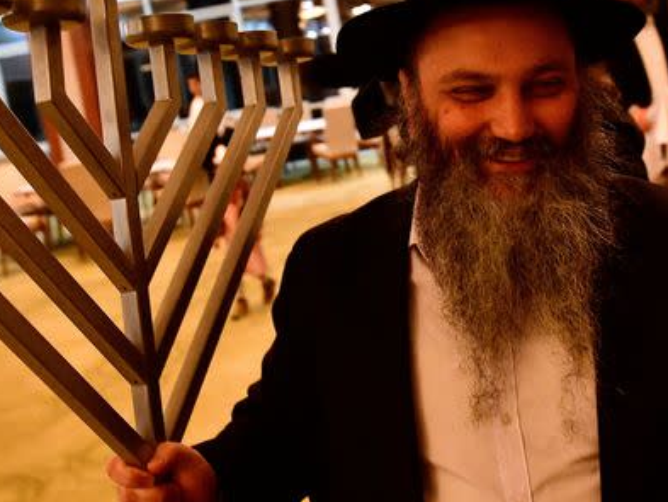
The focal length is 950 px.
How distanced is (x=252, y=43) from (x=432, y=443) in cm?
52

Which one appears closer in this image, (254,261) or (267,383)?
(267,383)

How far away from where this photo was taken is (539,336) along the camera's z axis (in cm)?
115

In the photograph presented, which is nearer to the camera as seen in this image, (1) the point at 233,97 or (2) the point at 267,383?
(2) the point at 267,383

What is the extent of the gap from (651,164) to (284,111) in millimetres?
3432

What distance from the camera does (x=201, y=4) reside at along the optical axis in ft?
45.4

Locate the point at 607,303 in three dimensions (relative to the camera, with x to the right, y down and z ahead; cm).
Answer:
(32, 6, 111)

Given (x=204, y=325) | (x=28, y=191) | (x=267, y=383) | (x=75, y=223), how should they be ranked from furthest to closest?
1. (x=28, y=191)
2. (x=267, y=383)
3. (x=204, y=325)
4. (x=75, y=223)

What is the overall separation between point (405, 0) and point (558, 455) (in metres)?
0.59

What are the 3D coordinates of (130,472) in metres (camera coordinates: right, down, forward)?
(-0.19, 0.20, 0.90)

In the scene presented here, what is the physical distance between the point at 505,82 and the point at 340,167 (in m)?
11.8

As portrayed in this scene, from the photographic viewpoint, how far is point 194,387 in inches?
38.3

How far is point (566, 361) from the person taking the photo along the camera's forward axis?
1118 mm

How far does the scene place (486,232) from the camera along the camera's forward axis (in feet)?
3.89

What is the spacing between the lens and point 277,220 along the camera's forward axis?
9.12m

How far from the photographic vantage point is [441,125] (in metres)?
1.21

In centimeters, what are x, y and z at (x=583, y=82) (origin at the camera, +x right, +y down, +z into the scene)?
(34, -23, 129)

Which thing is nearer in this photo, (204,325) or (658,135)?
(204,325)

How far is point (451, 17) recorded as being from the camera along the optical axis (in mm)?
1185

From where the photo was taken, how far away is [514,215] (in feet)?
3.87

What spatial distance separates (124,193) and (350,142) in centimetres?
1026

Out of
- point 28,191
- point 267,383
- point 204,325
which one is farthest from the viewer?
point 28,191

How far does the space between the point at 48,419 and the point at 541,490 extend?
3953mm
